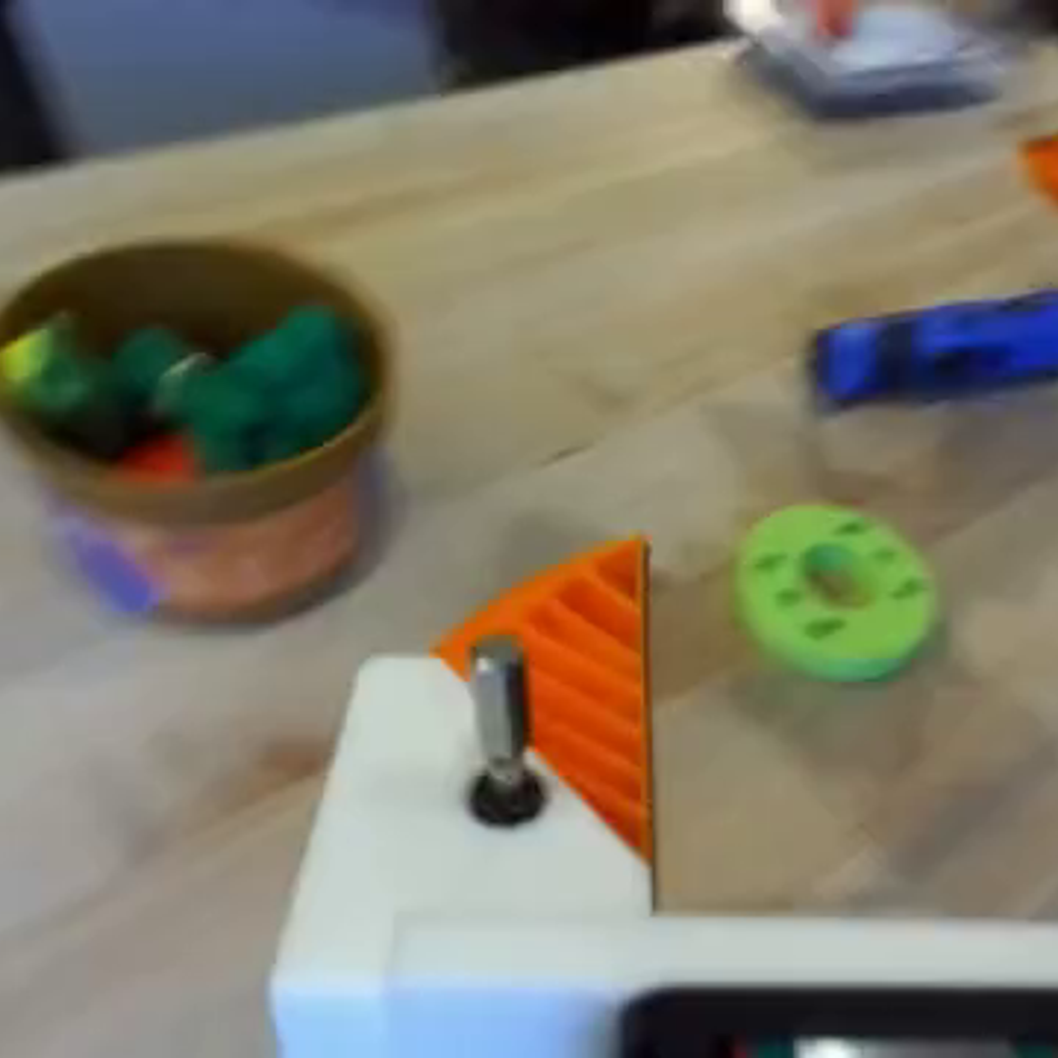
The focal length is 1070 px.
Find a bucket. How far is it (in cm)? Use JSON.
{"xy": [230, 545], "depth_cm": 37.1}
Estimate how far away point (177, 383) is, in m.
0.388
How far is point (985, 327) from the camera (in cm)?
57.8
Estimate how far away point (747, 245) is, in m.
0.671
